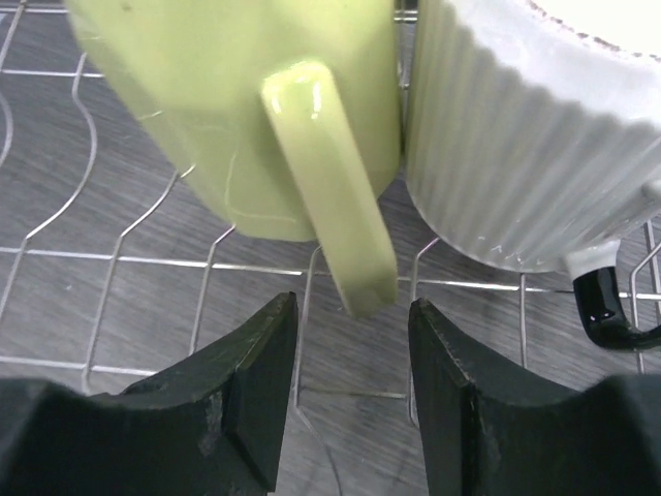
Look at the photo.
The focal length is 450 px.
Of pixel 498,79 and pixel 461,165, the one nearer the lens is pixel 498,79.
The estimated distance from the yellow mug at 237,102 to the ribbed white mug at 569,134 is 6.6 cm.
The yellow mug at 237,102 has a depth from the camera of 9.4 cm.
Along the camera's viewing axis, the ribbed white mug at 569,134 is 8.2 cm out.
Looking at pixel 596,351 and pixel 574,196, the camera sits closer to pixel 574,196.
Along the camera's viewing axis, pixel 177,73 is 8.9 cm out.
